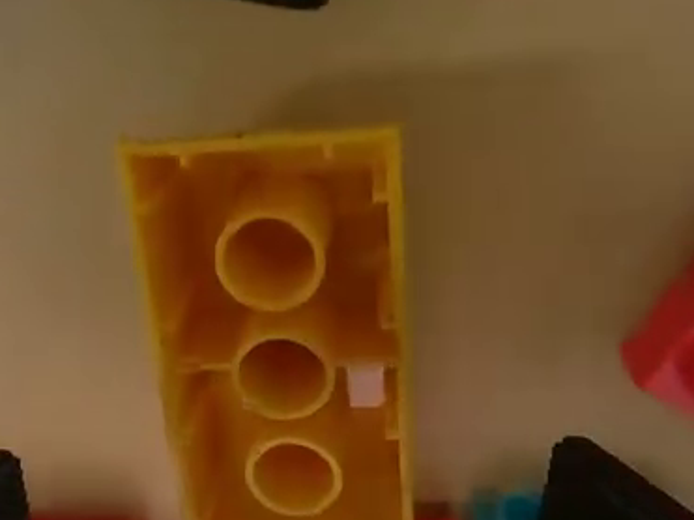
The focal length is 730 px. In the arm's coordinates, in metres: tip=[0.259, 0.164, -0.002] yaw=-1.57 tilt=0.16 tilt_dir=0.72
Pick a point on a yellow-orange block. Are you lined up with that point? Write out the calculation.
Yellow-orange block: pixel (283, 352)
Where the gripper would land: (284, 456)
Gap right in the picture ≈ -0.001 m
Gap up in the picture ≈ 0.013 m
Picture right, in the arm's axes = (cos(yaw), sin(yaw)) = (cos(-1.57), sin(-1.57)) = (0.001, -1.000)
Picture up, in the arm's axes = (-sin(yaw), cos(yaw)) = (1.000, 0.001)
Move = gap right × picture right + gap up × picture up = -0.001 × (0.001, -1.000) + 0.013 × (1.000, 0.001) = (0.013, 0.001) m
Goal = tip + move = (0.259, 0.164) + (0.013, 0.001) = (0.272, 0.165) m
Distance to move = √(0.013² + 0.001²) = 0.013 m
Lined up (within 0.02 m)? 0.013 < 0.02, so yes
